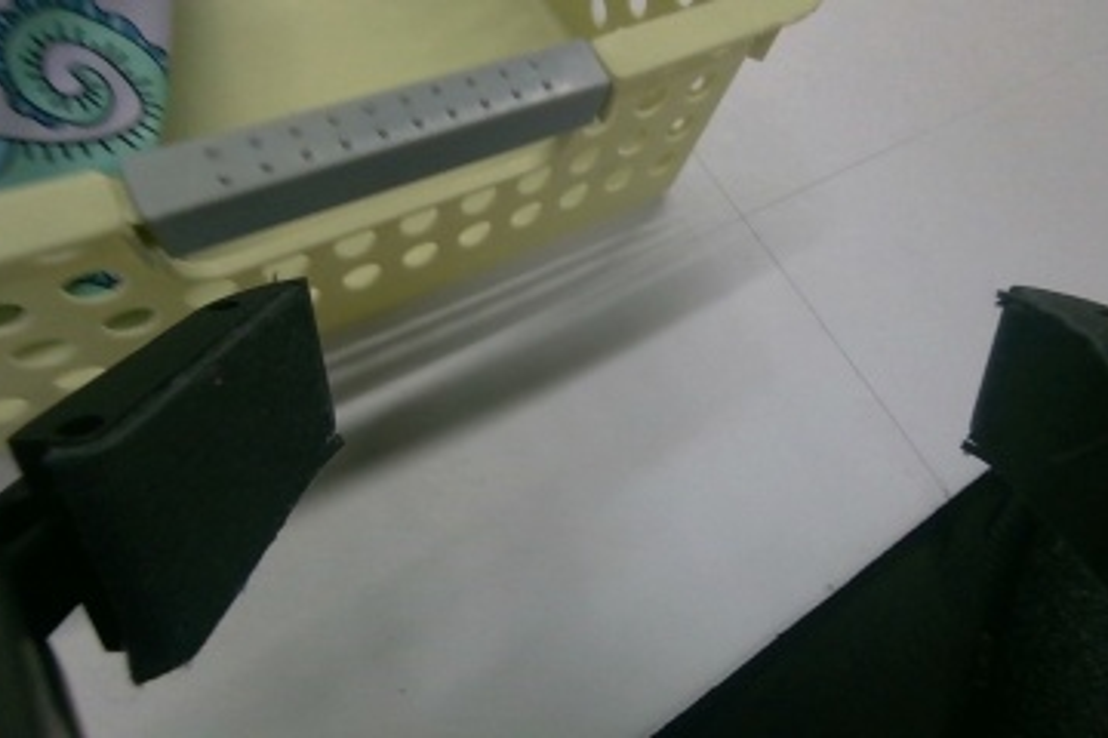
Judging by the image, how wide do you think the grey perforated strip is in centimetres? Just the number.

1.4

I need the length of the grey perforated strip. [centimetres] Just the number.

7.6

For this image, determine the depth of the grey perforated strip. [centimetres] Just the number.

10.3

